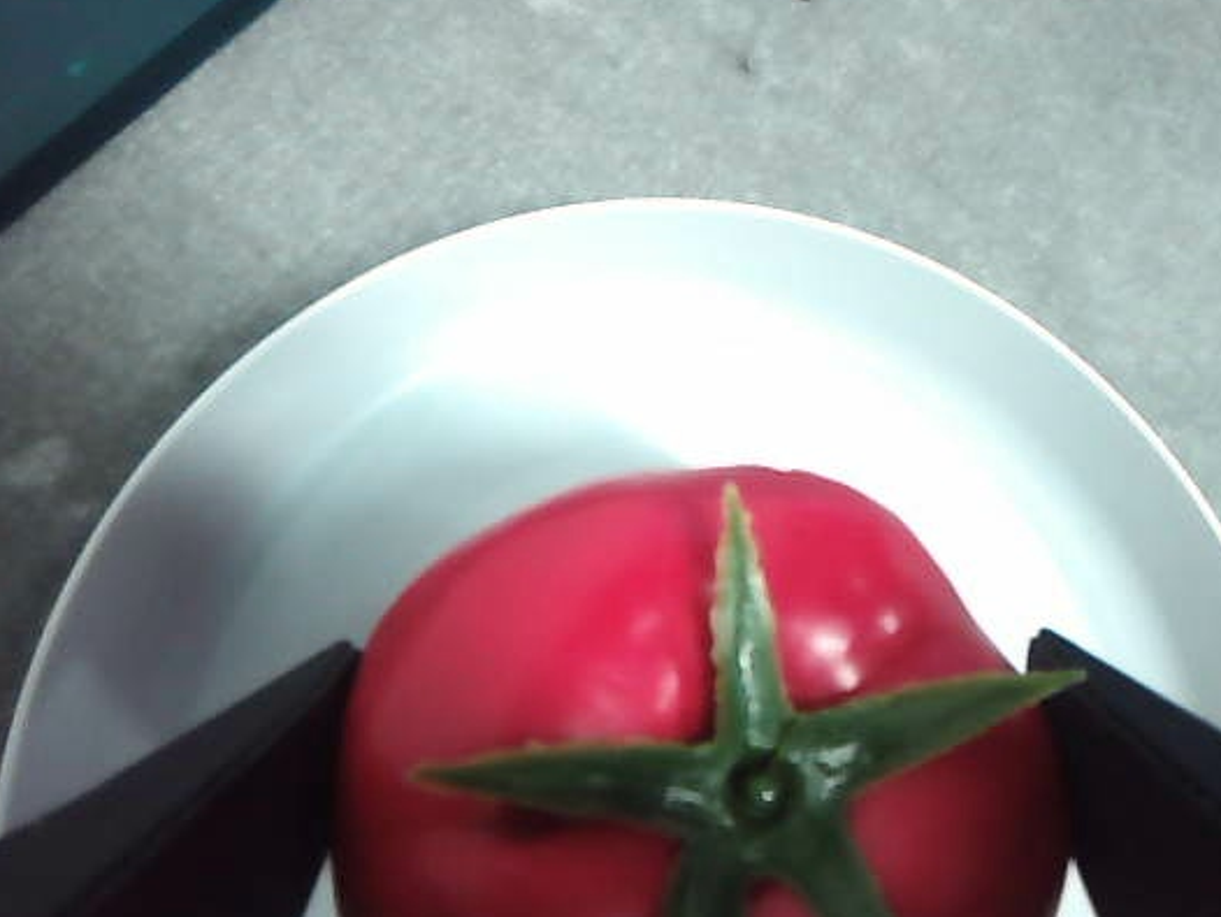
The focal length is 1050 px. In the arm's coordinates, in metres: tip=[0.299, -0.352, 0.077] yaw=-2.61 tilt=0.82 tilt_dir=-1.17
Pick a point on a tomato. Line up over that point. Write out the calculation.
Tomato: pixel (704, 757)
Where the gripper would land: (706, 665)
Error right in the image ≈ -0.003 m
Error up in the image ≈ -0.013 m
Image right, in the arm's axes = (cos(yaw), sin(yaw)) = (cos(-2.61), sin(-2.61)) = (-0.862, -0.507)
Image up, in the arm's axes = (-sin(yaw), cos(yaw)) = (0.507, -0.862)
Move = error right × image right + error up × image up = -0.003 × (-0.862, -0.507) + (-0.013) × (0.507, -0.862) = (-0.004, 0.013) m
Goal = tip + move = (0.299, -0.352) + (-0.004, 0.013) = (0.295, -0.339) m
Distance to move = √((-0.004)² + 0.013²) = 0.014 m
Lined up before the move (within 0.02 m)? 0.014 < 0.02, so yes
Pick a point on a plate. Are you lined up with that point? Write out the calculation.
Plate: pixel (402, 388)
Where the gripper would land: (706, 665)
Error right in the image ≈ -0.045 m
Error up in the image ≈ 0.052 m
Image right, in the arm's axes = (cos(yaw), sin(yaw)) = (cos(-2.61), sin(-2.61)) = (-0.862, -0.507)
Image up, in the arm's axes = (-sin(yaw), cos(yaw)) = (0.507, -0.862)
Move = error right × image right + error up × image up = -0.045 × (-0.862, -0.507) + 0.052 × (0.507, -0.862) = (0.065, -0.022) m
Goal = tip + move = (0.299, -0.352) + (0.065, -0.022) = (0.364, -0.374) m
Distance to move = √(0.065² + (-0.022)²) = 0.069 m
Lined up (within 0.02 m)? 0.069 ≥ 0.02, so no
